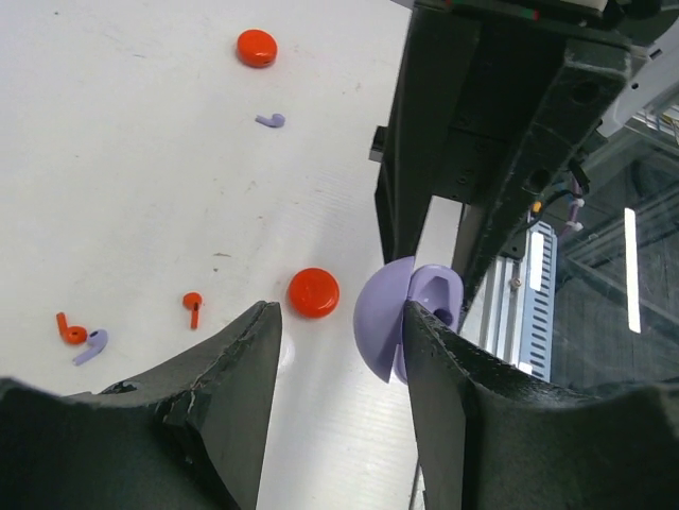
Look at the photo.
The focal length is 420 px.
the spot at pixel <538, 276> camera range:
49.3 centimetres
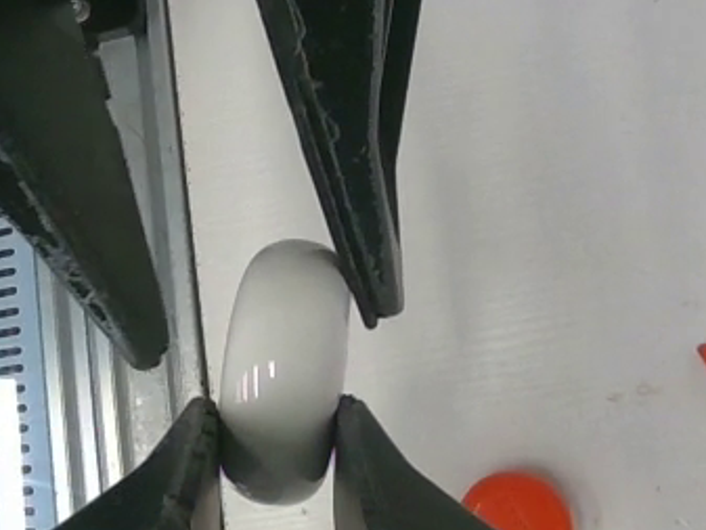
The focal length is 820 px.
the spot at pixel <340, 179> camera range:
13.1 centimetres
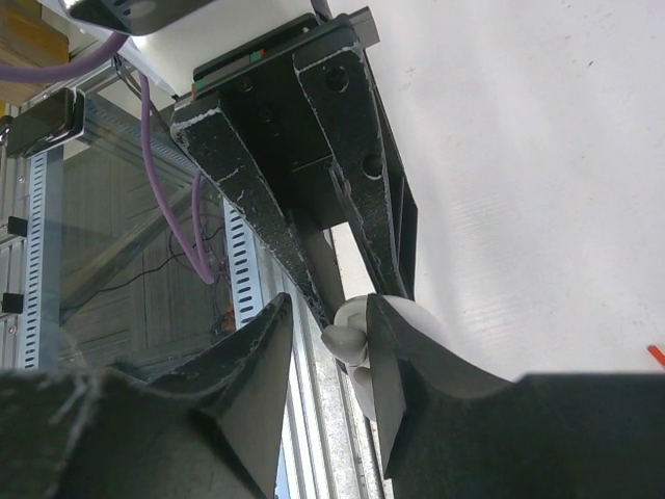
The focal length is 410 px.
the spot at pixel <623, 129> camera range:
33.6 centimetres
